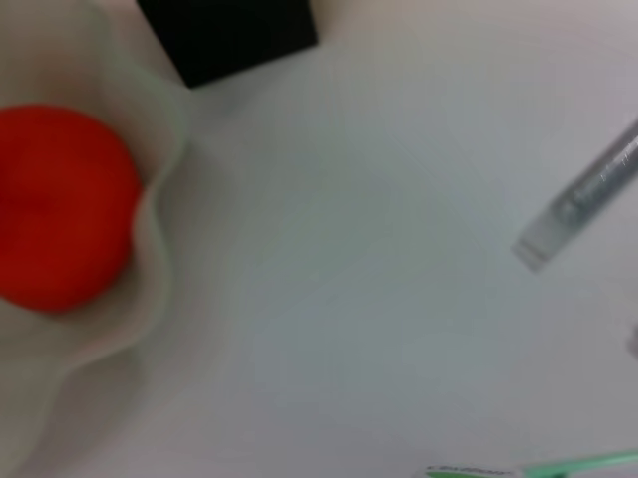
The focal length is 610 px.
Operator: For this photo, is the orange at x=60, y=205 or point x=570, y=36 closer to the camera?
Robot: orange at x=60, y=205
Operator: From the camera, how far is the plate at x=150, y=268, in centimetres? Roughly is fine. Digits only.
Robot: 25
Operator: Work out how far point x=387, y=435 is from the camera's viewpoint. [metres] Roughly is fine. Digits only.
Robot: 0.24
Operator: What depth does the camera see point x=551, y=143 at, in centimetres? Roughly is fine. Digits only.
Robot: 28
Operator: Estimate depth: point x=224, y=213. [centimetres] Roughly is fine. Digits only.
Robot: 29
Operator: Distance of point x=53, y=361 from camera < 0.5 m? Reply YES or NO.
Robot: YES
